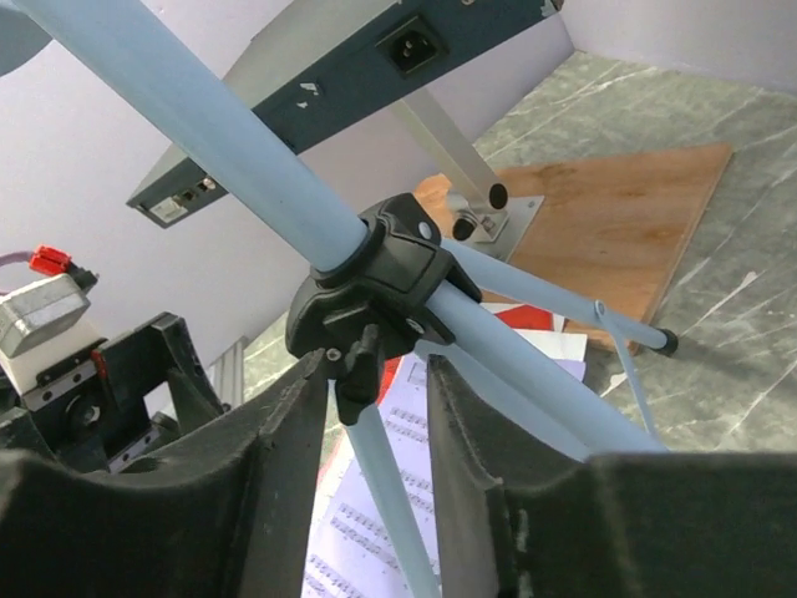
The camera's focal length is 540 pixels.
<question>Scanning this image right to left, as in Arabic, would you reach the tripod at (115, 36) before or after the centre?</question>
<answer>After.</answer>
<question>If I slice the image with a vertical cut through the gripper, which piece, left or right, would not contain the tripod at (115, 36)?</question>
<answer>Right.</answer>
